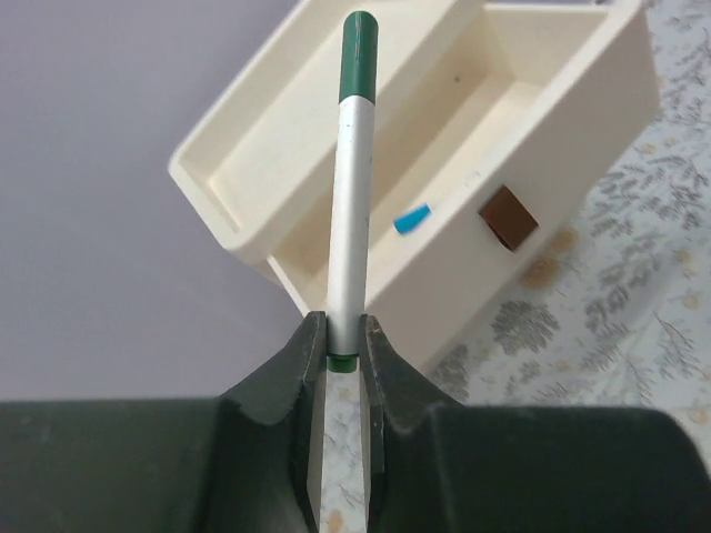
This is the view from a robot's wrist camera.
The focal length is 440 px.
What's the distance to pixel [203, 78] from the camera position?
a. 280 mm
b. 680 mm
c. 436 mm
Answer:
c
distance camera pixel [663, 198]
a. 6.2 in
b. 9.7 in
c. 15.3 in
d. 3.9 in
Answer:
c
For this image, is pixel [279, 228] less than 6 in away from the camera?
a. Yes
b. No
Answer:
b
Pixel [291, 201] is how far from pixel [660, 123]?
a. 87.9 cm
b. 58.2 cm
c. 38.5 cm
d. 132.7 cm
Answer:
c
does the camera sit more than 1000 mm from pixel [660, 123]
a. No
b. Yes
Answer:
a
